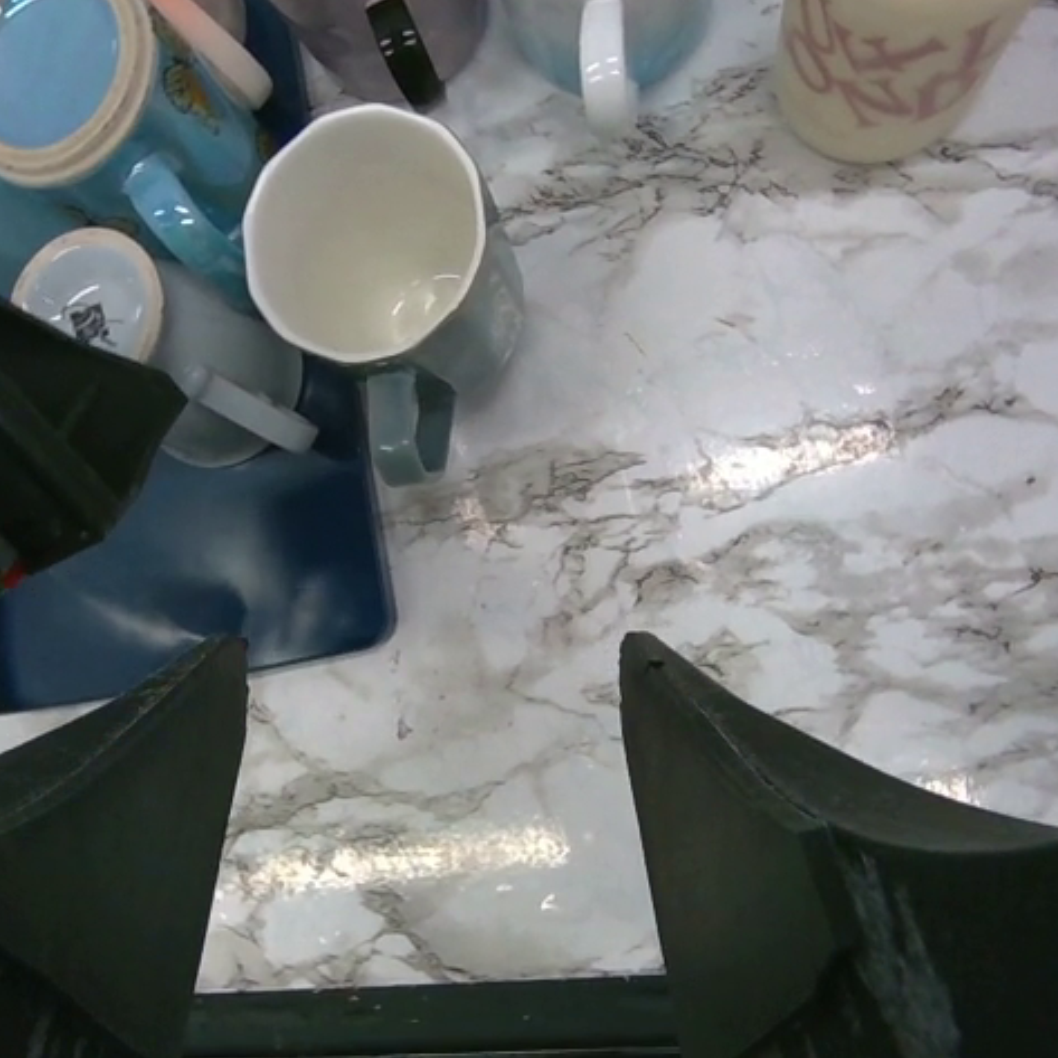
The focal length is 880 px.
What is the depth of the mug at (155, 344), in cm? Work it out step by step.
True span ≈ 12.1 cm
Opposite edges: (36, 257), (300, 450)
Span in the image = √((300 - 36)² + (450 - 257)²) = 327 px
Depth = focal length × true span / span in the image = 880 × 12.1 / 327 = 32.6 cm
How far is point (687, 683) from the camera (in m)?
0.116
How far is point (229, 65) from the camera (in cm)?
36.9
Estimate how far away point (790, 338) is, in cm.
35.3
